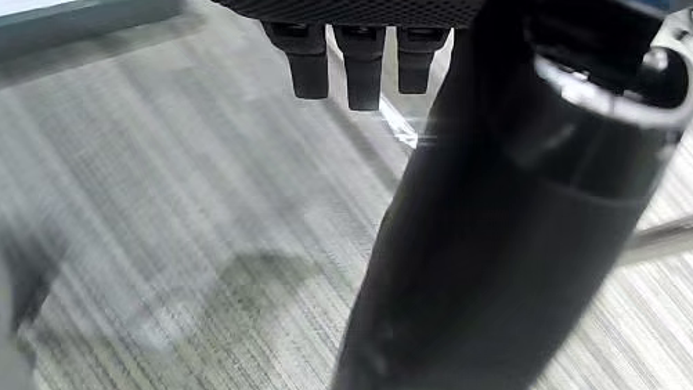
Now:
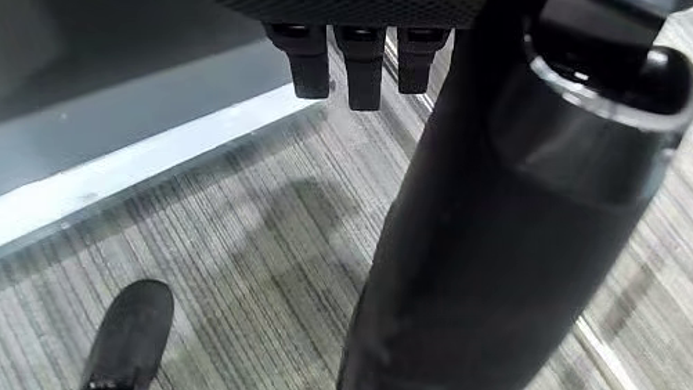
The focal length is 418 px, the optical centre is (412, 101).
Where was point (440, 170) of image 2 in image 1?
on the gripper
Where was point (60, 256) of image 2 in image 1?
out of view
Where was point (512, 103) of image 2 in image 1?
on the gripper
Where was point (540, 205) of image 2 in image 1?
on the gripper
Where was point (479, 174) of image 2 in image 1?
on the gripper
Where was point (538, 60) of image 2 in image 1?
on the gripper
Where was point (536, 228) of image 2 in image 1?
on the gripper
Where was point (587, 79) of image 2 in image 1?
on the gripper
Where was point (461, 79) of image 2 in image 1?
on the gripper
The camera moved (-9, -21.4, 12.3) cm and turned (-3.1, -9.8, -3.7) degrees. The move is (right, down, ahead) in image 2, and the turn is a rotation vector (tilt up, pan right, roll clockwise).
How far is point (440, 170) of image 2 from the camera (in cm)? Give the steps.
Same point in image 1: it moves with the camera, so can't triangulate
Estimated depth ≈ 7.2 cm
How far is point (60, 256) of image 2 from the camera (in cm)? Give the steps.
Same point in image 1: out of view, so can't triangulate
Estimated depth ≈ 50.3 cm
